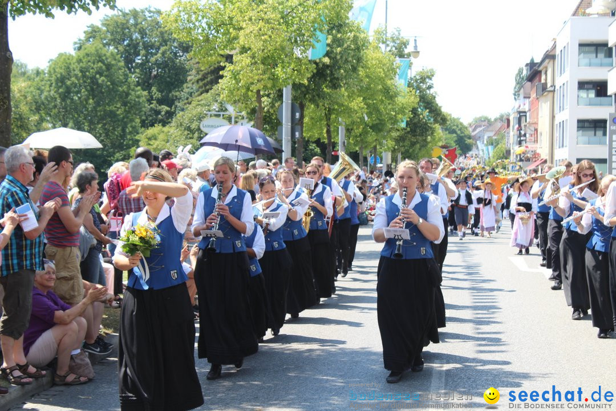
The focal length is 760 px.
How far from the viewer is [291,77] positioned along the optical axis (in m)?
20.6

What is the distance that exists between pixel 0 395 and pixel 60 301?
1.21 m

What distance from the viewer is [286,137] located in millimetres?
20172

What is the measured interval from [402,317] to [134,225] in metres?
2.71

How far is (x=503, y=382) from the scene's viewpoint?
7.02m

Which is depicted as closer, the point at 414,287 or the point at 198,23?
the point at 414,287

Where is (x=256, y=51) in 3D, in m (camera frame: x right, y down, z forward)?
(-1.36, -4.07, 20.06)

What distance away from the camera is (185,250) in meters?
7.53

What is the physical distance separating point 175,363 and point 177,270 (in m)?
0.70

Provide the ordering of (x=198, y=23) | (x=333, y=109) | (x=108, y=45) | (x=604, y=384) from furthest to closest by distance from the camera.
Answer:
(x=108, y=45)
(x=333, y=109)
(x=198, y=23)
(x=604, y=384)

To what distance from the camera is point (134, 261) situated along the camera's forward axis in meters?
5.56

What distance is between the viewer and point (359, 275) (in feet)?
49.9

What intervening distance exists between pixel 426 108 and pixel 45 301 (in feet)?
191

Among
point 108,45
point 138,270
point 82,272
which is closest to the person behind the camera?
point 138,270

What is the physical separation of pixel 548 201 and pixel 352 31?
1750 centimetres

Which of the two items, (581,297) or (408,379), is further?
(581,297)

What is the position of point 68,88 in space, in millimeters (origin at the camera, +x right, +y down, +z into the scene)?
(-20497, -9968, 64938)

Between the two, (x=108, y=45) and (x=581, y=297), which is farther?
(x=108, y=45)

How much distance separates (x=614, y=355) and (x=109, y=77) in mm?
62019

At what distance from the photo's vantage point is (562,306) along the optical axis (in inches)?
449

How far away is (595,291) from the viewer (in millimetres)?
9164

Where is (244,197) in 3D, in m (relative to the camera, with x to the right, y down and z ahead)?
(-0.64, -0.08, 7.65)

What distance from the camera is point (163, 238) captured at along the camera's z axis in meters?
5.71
